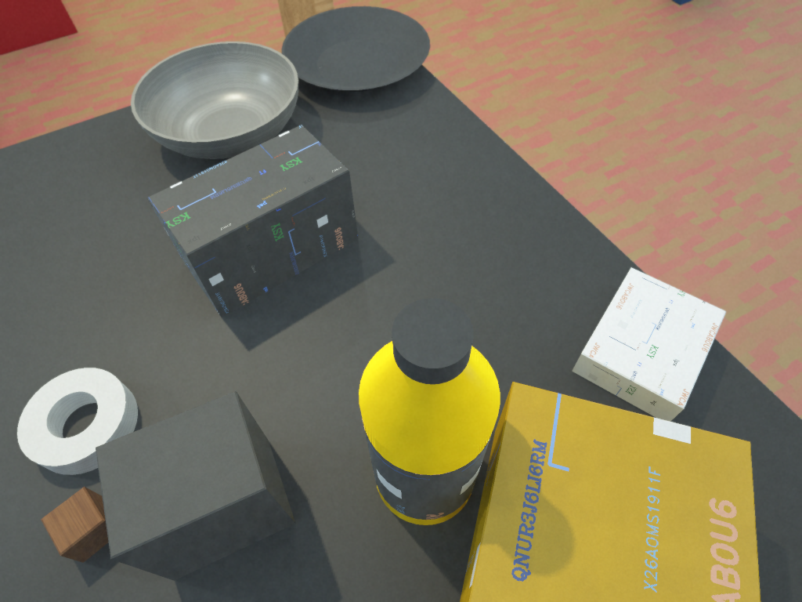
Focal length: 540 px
Is the distance from the camera to the bottle at (428, 412) greater than the distance to the plate at (356, 48)?

No.

Which is closest to the camera between the bowl at (216, 99) and the cube at (78, 525)?

The cube.

Depth to pixel (178, 516), please. [inches]

10.0 inches.

Estimate the camera's range to pixel (131, 510). [inches]

10.1 inches.

What's the distance from my viewpoint to pixel (60, 301) (inches)?

16.7 inches.

Work out how far pixel (144, 449) is from the camera's viewpoint. [inches]

10.7 inches.

